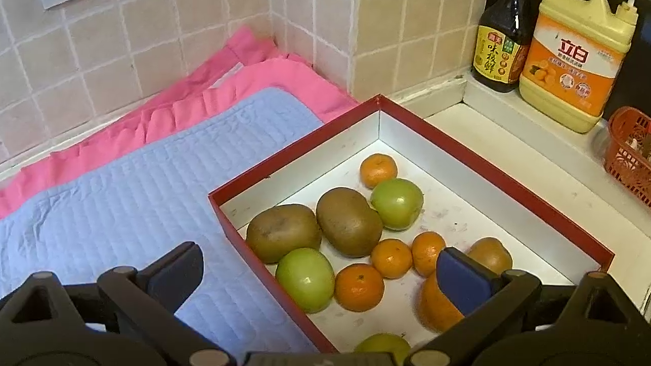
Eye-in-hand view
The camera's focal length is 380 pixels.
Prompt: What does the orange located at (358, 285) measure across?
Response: ~1.7 inches

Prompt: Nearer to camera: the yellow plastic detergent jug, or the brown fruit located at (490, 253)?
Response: the brown fruit

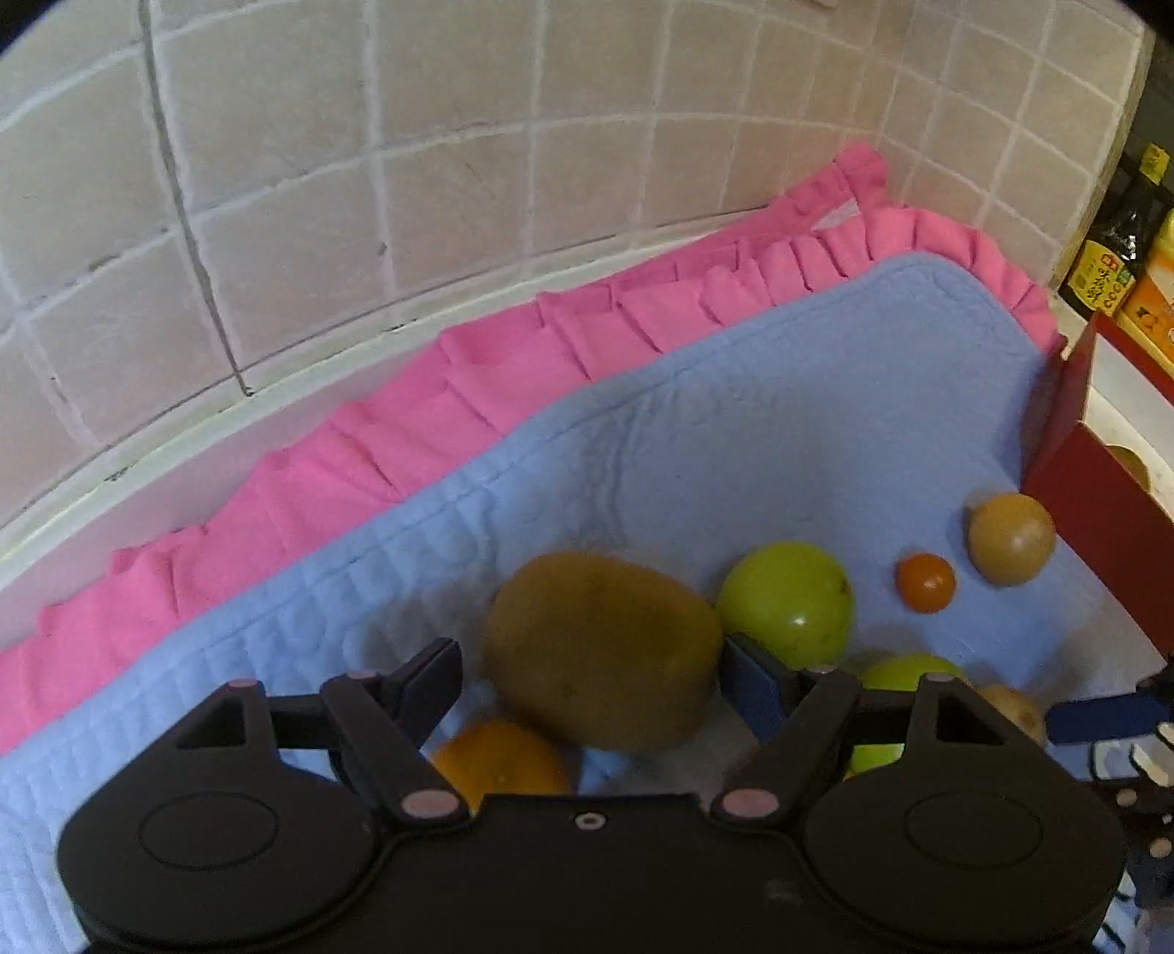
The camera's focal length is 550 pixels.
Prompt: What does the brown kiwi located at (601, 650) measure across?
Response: ~2.3 inches

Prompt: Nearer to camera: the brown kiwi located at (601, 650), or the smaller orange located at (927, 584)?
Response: the brown kiwi

